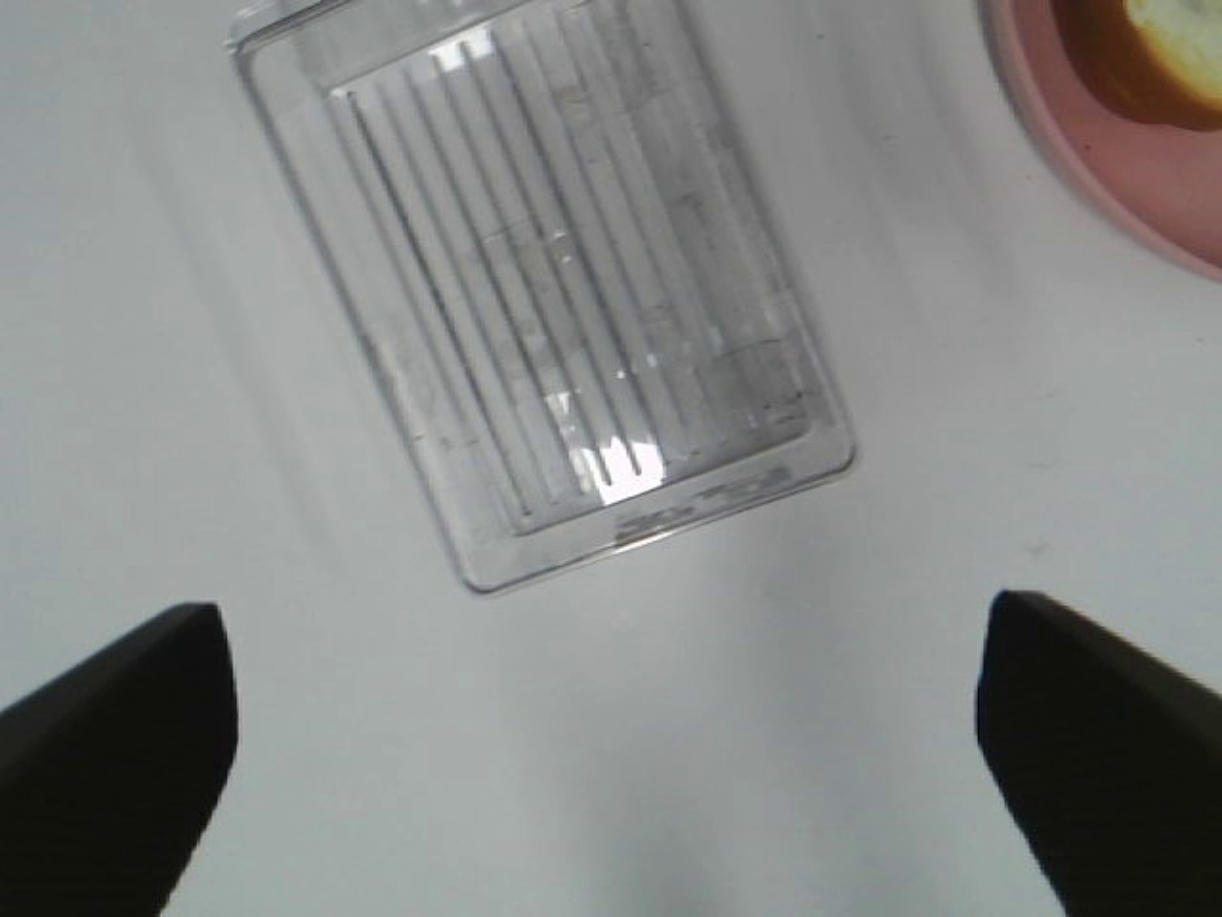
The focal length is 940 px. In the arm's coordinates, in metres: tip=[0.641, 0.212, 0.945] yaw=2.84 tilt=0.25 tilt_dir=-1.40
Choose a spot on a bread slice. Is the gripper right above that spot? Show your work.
Bread slice: pixel (1148, 56)
Going straight down, the gripper lands at: (664, 424)
Offset right in the image ≈ 0.135 m
Offset up in the image ≈ 0.115 m
Image right, in the arm's axes = (cos(yaw), sin(yaw)) = (cos(2.84), sin(2.84)) = (-0.955, 0.297)
Image up, in the arm's axes = (-sin(yaw), cos(yaw)) = (-0.297, -0.955)
Move = offset right * image right + offset up * image up = 0.135 * (-0.955, 0.297) + 0.115 * (-0.297, -0.955) = (-0.163, -0.070) m
New position = tip + move = (0.641, 0.212) + (-0.163, -0.070) = (0.478, 0.142) m
Length of the move = sqrt((-0.163)^2 + (-0.070)^2) = 0.177 m
Lined up (within 0.02 m)? 0.177 >= 0.02, so no
